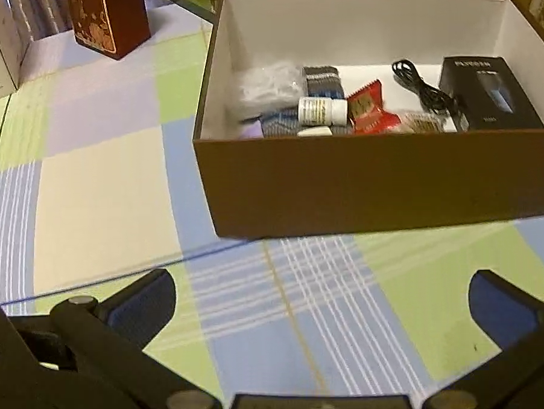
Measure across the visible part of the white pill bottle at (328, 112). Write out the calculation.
Physical span: about 4.8 cm
Opposite edges: (297, 112), (347, 112)
Span in the image = 347 - 297 = 50 px
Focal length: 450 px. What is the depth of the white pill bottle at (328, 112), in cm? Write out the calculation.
Depth = focal length * physical span / span in the image = 450 * 4.8 / 50 = 43.2 cm
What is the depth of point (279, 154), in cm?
30.5
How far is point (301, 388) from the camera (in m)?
0.295
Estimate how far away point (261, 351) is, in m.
0.314
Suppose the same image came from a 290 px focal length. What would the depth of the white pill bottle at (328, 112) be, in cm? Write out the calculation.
Depth = focal length * physical span / span in the image = 290 * 4.8 / 50 = 27.8 cm
